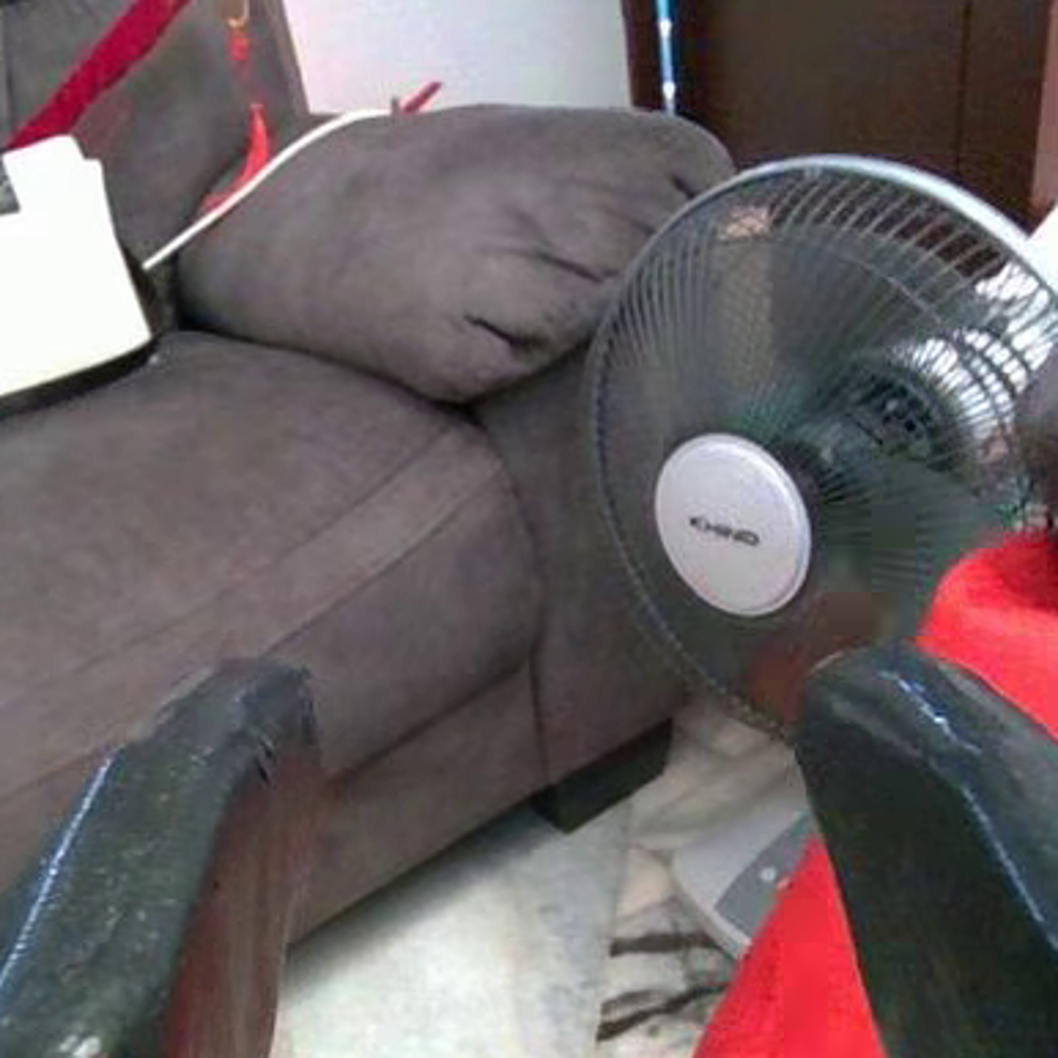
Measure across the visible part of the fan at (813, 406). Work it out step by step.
Physical size ≈ 28.4 cm
Edges: (628, 572), (1015, 227)
Apparent size = √((1015 − 628)² + (572 − 227)²) = 518 px
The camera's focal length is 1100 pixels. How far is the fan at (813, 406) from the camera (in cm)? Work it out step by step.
Depth = focal length × physical size / apparent size = 1100 × 28.4 / 518 = 60.3 cm
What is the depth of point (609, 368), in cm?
66.9
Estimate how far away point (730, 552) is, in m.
0.59
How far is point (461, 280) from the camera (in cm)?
69.9
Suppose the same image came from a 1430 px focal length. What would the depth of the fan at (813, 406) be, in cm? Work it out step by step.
Depth = focal length × physical size / apparent size = 1430 × 28.4 / 518 = 78.4 cm
